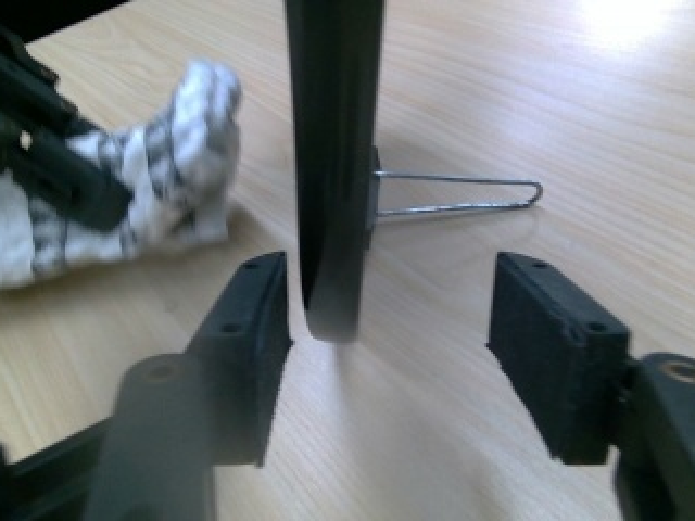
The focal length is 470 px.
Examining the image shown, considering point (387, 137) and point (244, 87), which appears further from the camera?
point (244, 87)

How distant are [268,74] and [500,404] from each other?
0.26 metres

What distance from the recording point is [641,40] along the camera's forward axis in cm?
27.6

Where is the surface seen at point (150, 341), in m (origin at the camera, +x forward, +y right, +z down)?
(0.187, -0.078, 0.032)

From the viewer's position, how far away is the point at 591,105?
244 millimetres

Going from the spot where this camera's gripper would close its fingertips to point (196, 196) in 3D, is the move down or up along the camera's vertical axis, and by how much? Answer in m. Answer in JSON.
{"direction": "up", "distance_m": 0.032}

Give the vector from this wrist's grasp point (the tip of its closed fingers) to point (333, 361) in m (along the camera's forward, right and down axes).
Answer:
(0.056, -0.014, 0.029)

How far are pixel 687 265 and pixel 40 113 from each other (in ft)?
0.87

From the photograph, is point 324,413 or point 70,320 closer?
point 324,413

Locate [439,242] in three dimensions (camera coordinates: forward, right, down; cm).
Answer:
(19.8, 3.9, -0.8)

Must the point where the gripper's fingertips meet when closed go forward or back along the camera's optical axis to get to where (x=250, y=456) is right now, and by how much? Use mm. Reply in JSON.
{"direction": "back", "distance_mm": 35}

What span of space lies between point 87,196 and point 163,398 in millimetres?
143

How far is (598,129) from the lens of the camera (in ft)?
0.76

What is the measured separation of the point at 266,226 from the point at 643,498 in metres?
0.18

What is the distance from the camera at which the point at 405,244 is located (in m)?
0.20

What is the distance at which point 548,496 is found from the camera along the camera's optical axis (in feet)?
0.43

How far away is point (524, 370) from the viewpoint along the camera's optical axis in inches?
3.54

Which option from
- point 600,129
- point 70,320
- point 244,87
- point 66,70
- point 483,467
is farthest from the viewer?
point 66,70

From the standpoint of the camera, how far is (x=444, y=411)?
15.0cm

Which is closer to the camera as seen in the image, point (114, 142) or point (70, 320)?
point (114, 142)

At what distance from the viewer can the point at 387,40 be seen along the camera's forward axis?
1.073 feet

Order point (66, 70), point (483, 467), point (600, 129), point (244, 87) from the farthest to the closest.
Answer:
1. point (66, 70)
2. point (244, 87)
3. point (600, 129)
4. point (483, 467)

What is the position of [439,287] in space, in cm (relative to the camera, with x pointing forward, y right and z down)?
(18.3, 3.6, 1.0)

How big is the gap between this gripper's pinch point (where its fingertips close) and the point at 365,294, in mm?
74

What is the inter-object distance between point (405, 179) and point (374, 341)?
9.1 centimetres

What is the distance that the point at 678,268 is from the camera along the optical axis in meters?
0.17
